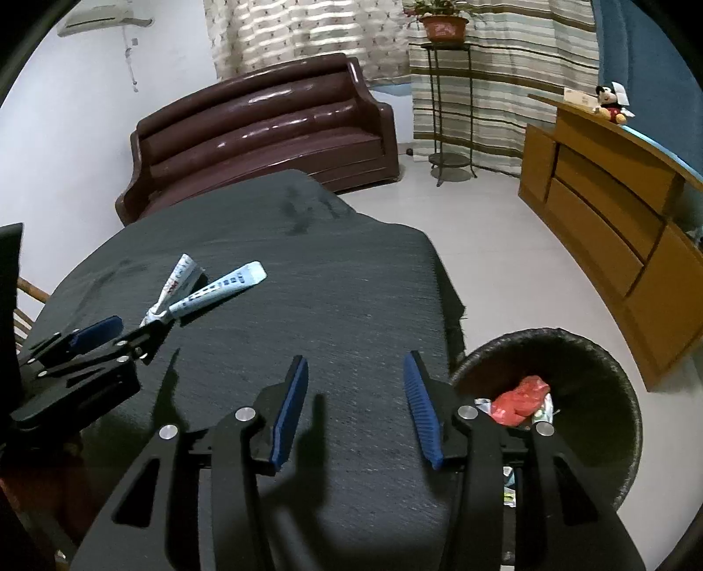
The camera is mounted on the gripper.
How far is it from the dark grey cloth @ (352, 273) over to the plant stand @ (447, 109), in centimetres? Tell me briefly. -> Around 187.8 cm.
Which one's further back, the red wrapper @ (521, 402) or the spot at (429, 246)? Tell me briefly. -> The red wrapper @ (521, 402) is the farther one.
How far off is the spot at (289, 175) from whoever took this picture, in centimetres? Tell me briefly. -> Close to 42.9 cm.
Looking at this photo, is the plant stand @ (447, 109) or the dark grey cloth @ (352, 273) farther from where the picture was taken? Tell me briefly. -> The plant stand is deeper.
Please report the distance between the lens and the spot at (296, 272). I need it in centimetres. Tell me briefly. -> The camera is 20.7 cm from the spot at (296, 272).
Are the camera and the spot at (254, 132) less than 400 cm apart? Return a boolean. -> True
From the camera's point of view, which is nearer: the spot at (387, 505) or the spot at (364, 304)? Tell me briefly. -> That's the spot at (387, 505).
